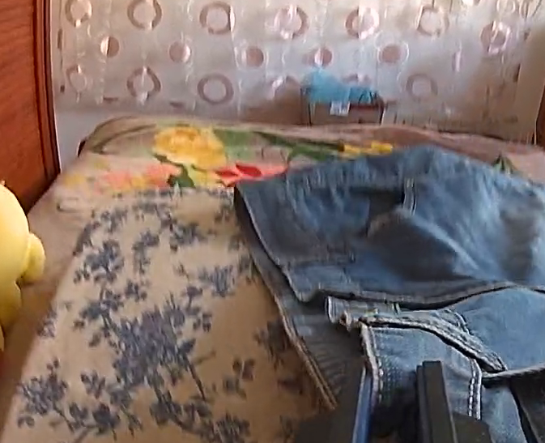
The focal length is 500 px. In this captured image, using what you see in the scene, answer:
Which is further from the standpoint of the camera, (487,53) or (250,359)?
(487,53)

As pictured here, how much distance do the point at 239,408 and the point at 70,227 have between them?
70.2 centimetres

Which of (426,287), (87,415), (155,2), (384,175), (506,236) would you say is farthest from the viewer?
(155,2)

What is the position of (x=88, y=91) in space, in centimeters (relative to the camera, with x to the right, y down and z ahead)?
(-86.0, -57.9, 211.7)

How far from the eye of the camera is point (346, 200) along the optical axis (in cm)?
48.9

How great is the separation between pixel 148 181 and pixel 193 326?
853 millimetres

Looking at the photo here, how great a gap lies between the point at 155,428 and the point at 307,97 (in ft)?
6.39

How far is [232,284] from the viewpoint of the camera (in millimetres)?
408

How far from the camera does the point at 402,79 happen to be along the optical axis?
2.13 m

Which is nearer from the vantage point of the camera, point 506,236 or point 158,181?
point 506,236

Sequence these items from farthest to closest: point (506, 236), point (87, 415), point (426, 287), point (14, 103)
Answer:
point (14, 103) → point (506, 236) → point (426, 287) → point (87, 415)

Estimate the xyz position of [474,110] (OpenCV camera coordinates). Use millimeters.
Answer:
(932, -536, 2170)

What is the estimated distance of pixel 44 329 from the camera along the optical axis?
34.9 cm

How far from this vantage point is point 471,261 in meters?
0.40

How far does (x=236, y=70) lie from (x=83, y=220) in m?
1.37

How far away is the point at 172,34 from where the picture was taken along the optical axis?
6.632 feet

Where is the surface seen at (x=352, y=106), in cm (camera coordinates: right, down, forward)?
(31.8, -47.6, 200.5)

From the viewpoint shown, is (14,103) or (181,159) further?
(181,159)

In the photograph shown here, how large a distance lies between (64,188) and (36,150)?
222mm

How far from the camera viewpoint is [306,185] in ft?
1.67

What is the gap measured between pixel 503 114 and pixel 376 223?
2.07 m

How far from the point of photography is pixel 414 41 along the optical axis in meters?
2.06

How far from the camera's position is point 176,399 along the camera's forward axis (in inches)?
11.76
